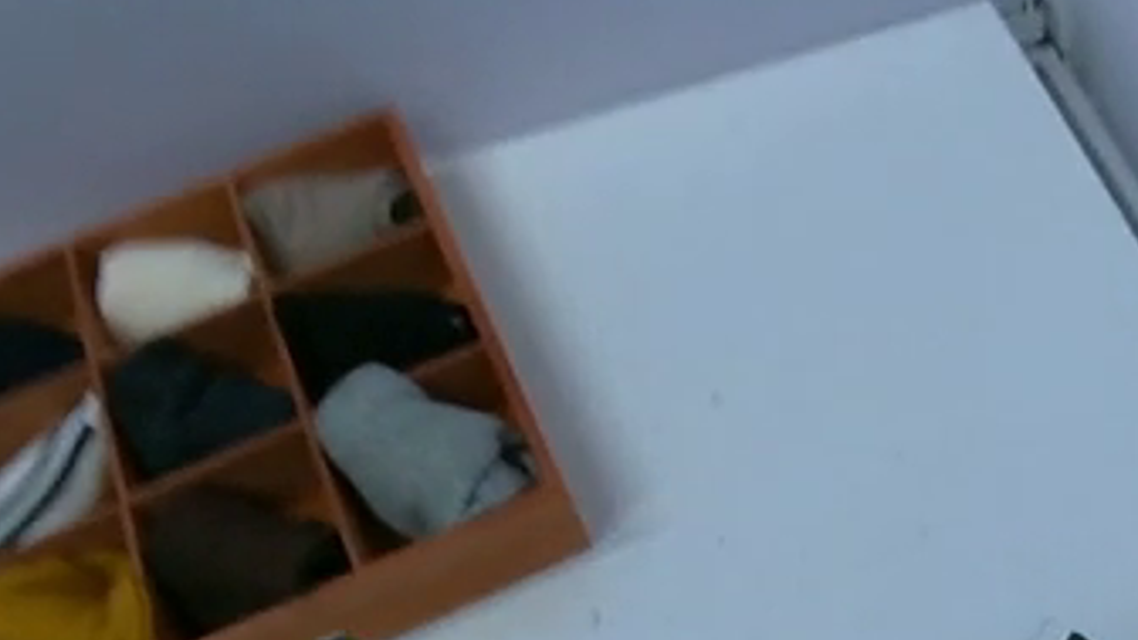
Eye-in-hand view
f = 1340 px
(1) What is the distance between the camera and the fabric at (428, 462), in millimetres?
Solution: about 535 mm
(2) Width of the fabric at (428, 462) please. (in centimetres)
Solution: about 5.4 cm
